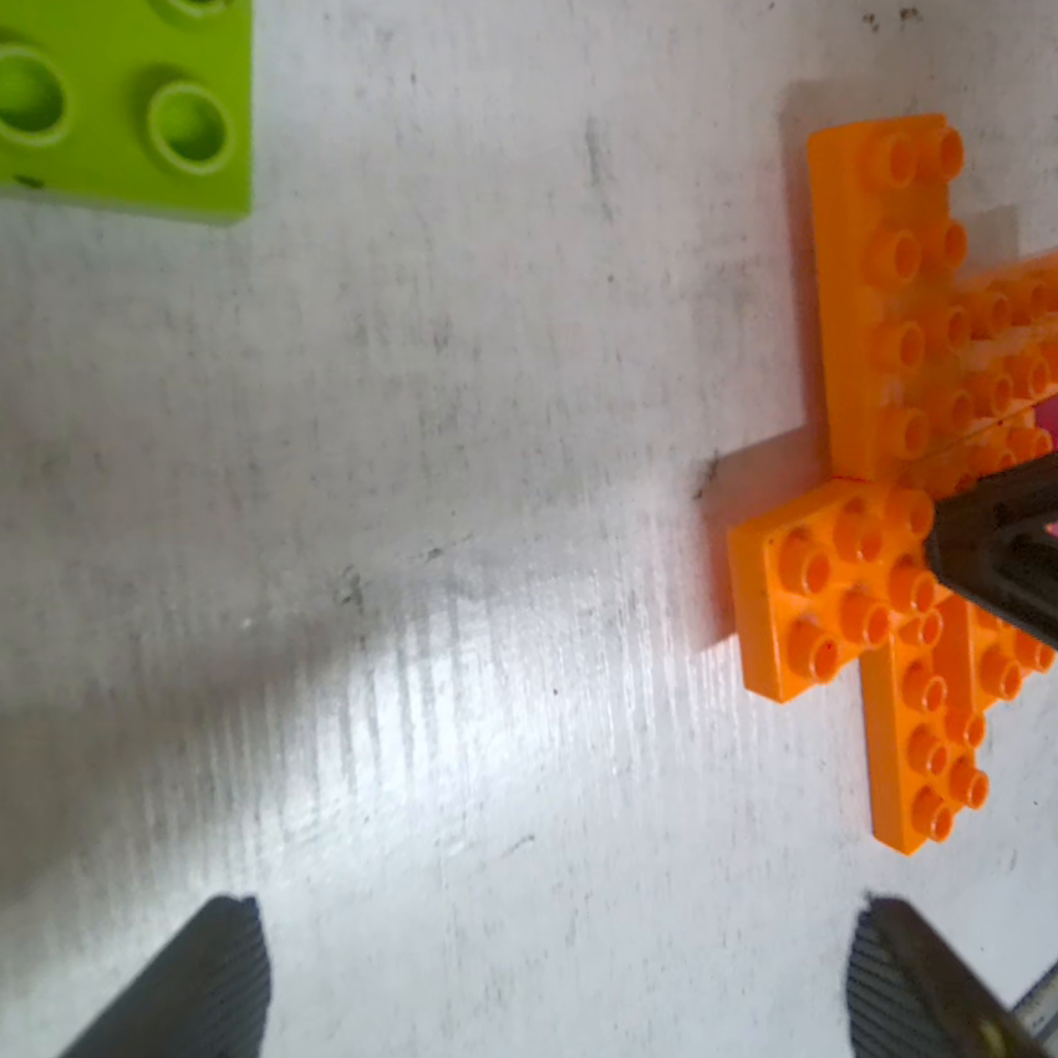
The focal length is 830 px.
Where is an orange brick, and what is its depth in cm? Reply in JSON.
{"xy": [825, 561], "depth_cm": 16.1}
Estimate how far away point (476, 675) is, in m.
0.137
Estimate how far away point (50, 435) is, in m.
0.100
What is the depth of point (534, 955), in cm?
15.0
